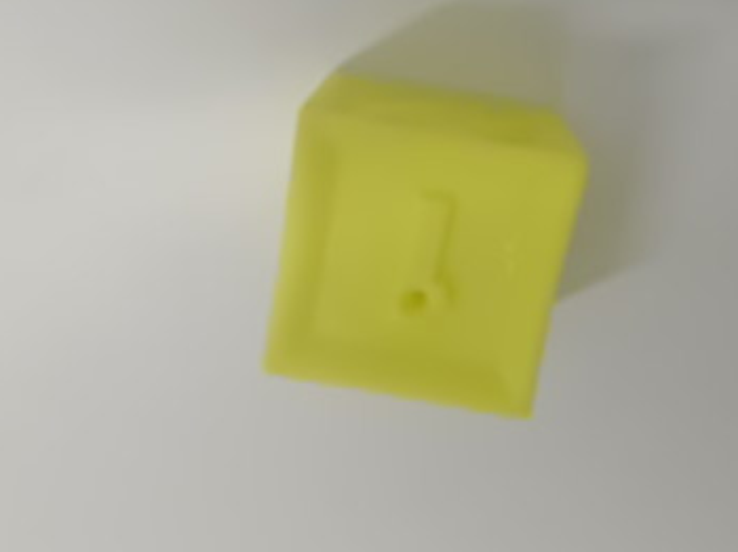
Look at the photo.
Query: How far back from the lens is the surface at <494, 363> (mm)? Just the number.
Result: 209
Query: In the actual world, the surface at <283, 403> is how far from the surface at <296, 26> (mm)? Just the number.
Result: 92
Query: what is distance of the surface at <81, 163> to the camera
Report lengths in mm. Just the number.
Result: 251
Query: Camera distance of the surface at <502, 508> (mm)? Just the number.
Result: 273
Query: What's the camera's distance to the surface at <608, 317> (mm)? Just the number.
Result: 257
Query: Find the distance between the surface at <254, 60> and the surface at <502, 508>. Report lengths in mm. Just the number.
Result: 128
